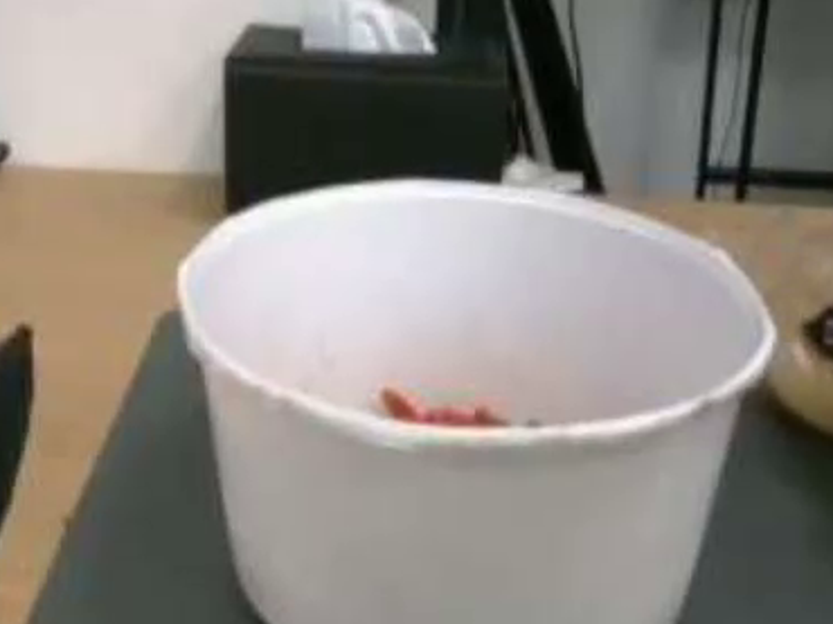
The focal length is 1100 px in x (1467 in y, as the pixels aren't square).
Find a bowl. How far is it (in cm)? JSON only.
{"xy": [471, 465], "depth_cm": 33.4}
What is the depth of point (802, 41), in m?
2.919
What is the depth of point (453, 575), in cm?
35.5
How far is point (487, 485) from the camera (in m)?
0.338
